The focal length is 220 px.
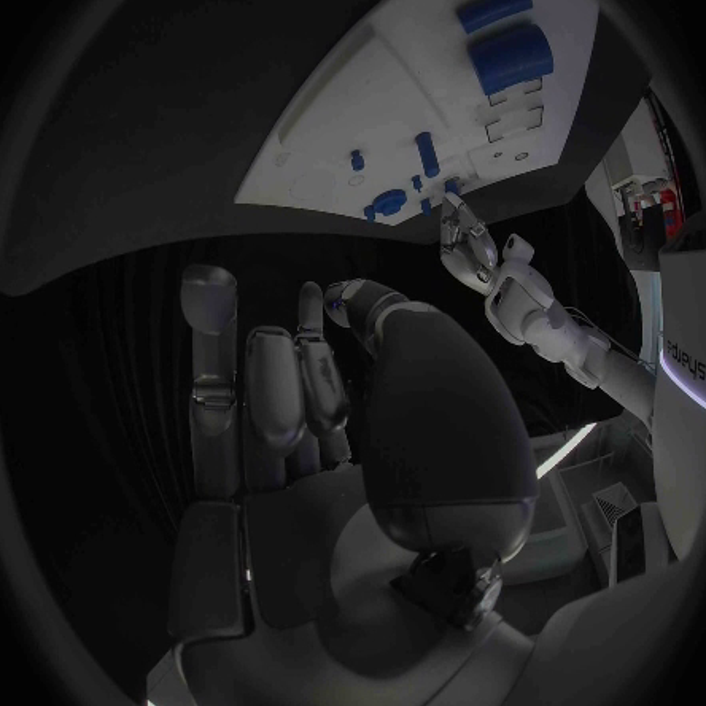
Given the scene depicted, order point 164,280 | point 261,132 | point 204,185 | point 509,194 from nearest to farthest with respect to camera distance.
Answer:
1. point 261,132
2. point 204,185
3. point 509,194
4. point 164,280

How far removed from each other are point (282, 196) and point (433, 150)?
0.196 m

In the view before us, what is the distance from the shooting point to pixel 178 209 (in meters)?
0.183

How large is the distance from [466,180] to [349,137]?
0.261m

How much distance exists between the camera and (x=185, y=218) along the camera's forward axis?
205mm

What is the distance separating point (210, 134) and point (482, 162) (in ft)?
1.155

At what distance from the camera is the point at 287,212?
30.5 centimetres

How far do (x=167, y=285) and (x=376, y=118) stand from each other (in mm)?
1014

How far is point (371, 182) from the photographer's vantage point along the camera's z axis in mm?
273

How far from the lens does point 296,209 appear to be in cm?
30.4

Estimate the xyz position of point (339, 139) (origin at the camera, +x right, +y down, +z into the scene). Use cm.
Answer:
(-1.3, -15.9, 15.8)

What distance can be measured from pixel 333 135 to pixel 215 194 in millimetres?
155

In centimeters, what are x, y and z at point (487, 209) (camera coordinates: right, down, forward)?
(38.8, -32.9, 48.4)

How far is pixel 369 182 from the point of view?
274 mm

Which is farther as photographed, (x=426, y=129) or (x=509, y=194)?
(x=509, y=194)

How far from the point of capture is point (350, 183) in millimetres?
266

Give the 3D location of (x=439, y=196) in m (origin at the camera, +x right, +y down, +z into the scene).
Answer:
(0.173, -0.248, 0.355)

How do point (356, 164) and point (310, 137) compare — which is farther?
point (356, 164)

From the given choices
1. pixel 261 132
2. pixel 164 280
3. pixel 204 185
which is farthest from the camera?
pixel 164 280

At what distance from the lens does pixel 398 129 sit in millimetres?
158

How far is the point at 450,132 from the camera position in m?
0.182

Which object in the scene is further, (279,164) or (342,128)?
(279,164)

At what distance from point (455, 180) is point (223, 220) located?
1.227ft
